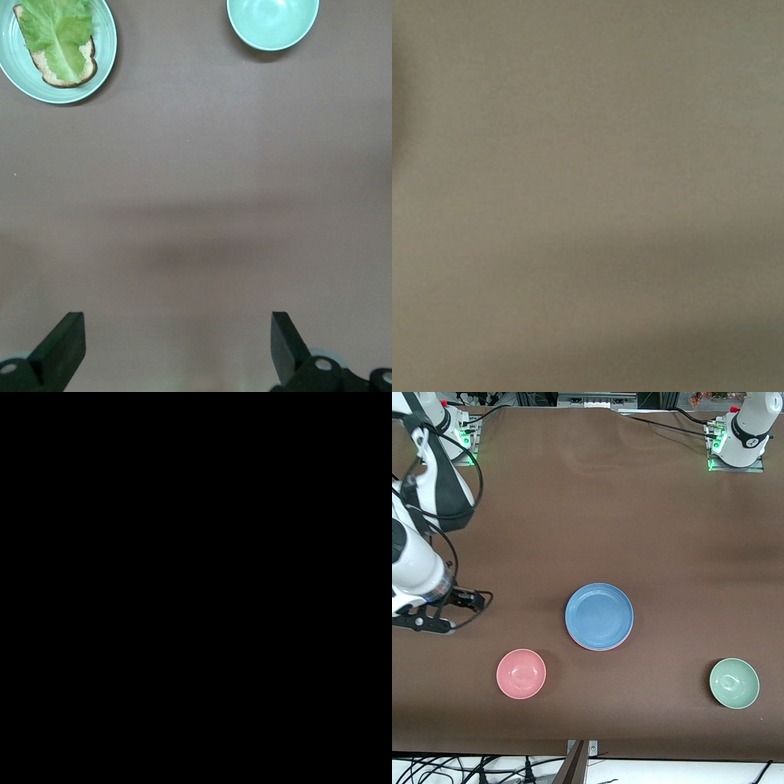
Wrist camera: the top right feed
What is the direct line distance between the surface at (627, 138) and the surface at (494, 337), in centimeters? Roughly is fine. 15 cm
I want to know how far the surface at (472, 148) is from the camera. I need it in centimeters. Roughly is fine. 38 cm
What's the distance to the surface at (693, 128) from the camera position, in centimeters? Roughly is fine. 40 cm
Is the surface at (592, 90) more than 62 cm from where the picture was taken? no
